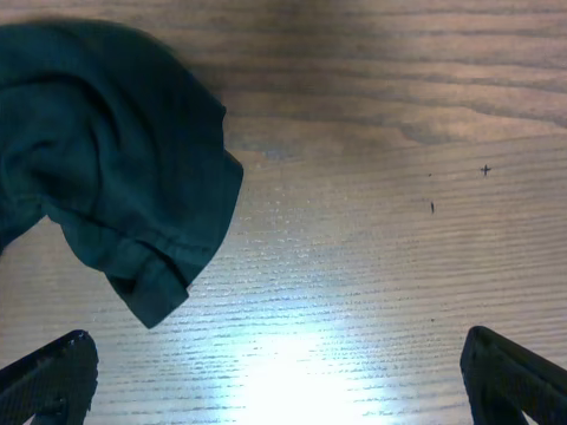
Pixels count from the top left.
i need the depth for the point at (25, 24)
(A) 18.5 cm
(B) 8.2 cm
(C) 5.4 cm
(D) 12.3 cm
-> (A) 18.5 cm
i need the depth for the point at (508, 20)
(A) 45.5 cm
(B) 92.3 cm
(C) 22.4 cm
-> (C) 22.4 cm
i need the depth for the point at (390, 165)
(A) 22.1 cm
(B) 11.3 cm
(C) 84.7 cm
(D) 43.3 cm
-> (A) 22.1 cm
i need the depth for the point at (346, 396)
(A) 37.3 cm
(B) 62.4 cm
(C) 13.3 cm
(D) 22.3 cm
-> (D) 22.3 cm
i need the depth for the point at (233, 56)
(A) 3.0 cm
(B) 5.8 cm
(C) 21.2 cm
(D) 11.1 cm
-> (C) 21.2 cm
i need the depth for the point at (106, 256)
(A) 41.8 cm
(B) 4.5 cm
(C) 19.9 cm
(D) 9.5 cm
-> (C) 19.9 cm
Between the point at (508, 161) and the point at (233, 56), how far is it?
(A) 17.0 cm
(B) 10.9 cm
-> (A) 17.0 cm
